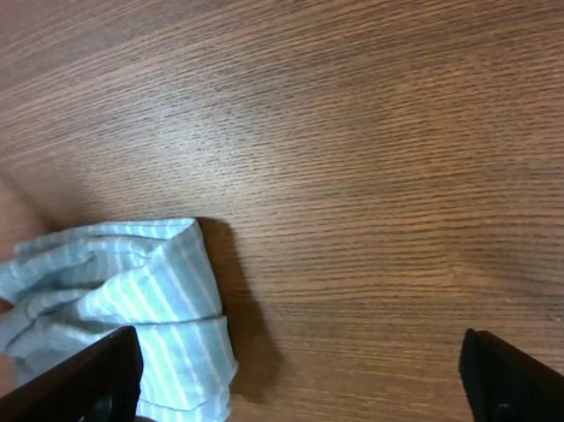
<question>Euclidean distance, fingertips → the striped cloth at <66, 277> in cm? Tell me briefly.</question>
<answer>20.0 cm, roughly.</answer>
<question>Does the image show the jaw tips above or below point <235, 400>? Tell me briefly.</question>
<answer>The jaw tips appear above point <235, 400> in the image.</answer>
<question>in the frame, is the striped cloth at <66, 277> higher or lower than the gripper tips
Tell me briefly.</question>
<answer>In the frame, the striped cloth at <66, 277> appears higher than the gripper tips.</answer>
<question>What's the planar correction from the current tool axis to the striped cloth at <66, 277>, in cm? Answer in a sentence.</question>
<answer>Shift 14.6 cm to the left and 6.5 cm down.</answer>
